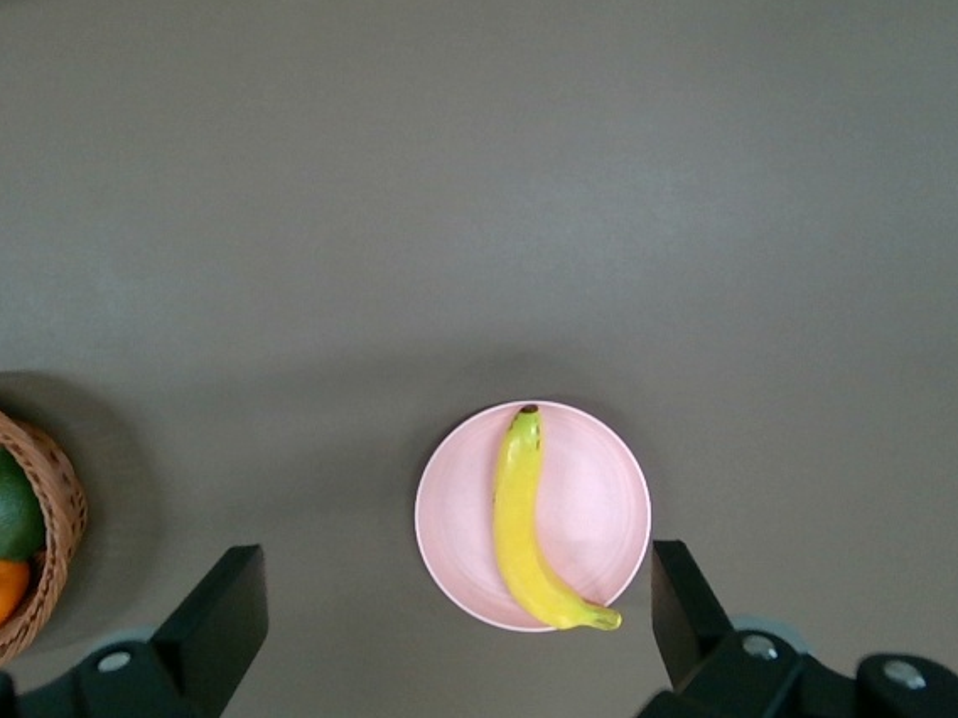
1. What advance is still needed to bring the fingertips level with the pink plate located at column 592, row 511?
about 14.9 in
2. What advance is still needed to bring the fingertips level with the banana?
about 13.6 in
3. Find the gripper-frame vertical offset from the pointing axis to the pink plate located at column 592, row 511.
down: 6.0 in
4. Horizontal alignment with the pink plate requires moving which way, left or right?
right
